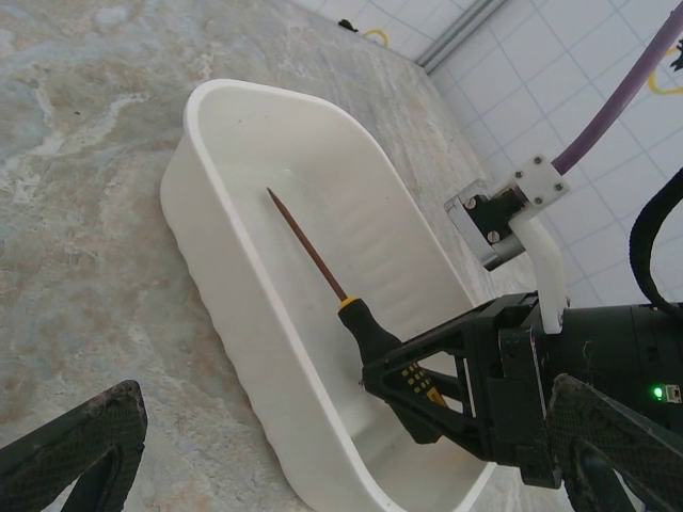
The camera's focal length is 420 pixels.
Q: Could you tell me how far to the left or right the screwdriver at x=368, y=321 is from the fingers in millimeters?
A: 15mm right
Q: What is the separation between the fingertips and the bin at x=229, y=277 in millimeters?
A: ~110mm
Q: Tell me the along-axis distance from the gripper's tips to the screwdriver at x=368, y=321. Give it in millimeters.
A: ~137mm
